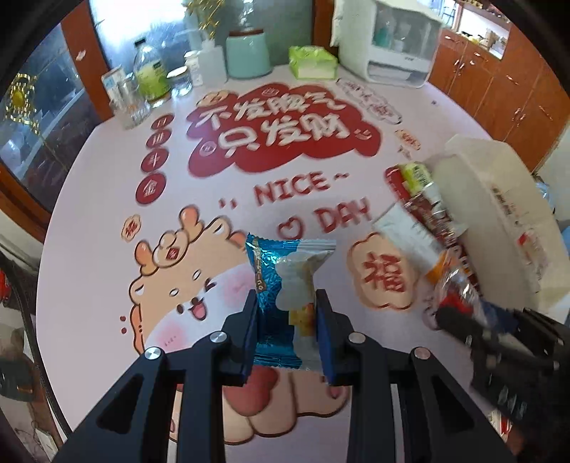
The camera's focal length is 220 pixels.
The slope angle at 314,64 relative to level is 84°.
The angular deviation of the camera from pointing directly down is 29°.
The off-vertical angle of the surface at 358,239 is 90°.
